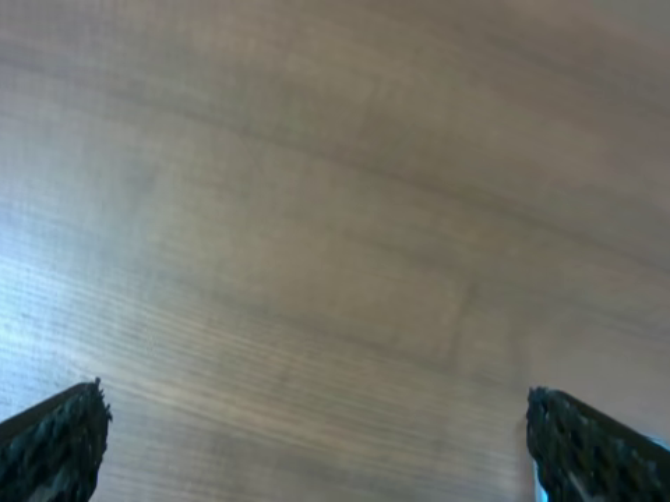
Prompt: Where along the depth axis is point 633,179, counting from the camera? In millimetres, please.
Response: about 307 mm

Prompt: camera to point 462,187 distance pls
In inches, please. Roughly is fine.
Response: about 10 in

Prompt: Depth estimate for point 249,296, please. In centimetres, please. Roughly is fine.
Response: about 20 cm

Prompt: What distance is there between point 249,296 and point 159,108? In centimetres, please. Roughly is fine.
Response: about 11 cm

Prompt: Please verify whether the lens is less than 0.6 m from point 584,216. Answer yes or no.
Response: yes

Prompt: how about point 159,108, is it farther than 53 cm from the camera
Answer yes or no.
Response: no

